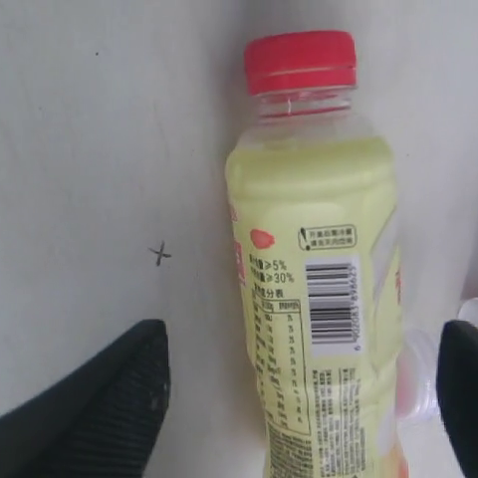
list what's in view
A bottle with a printed label, part of a clear rounded object beside it, a light surface with a small dark mark, and two dark gripper fingers.
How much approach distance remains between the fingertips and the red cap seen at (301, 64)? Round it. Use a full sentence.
The forward distance from the fingertips along the tool axis to the red cap seen at (301, 64) is 7 cm.
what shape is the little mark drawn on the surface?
It's a small cross, like a plus or an x.
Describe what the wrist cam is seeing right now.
A plastic bottle with a red cap and a pale yellow-green label lies on a light grey surface, with its barcode facing the camera. Something clear and rounded is partly hidden behind its right side. Two dark, blurry gripper fingers show at the lower left and right edges.
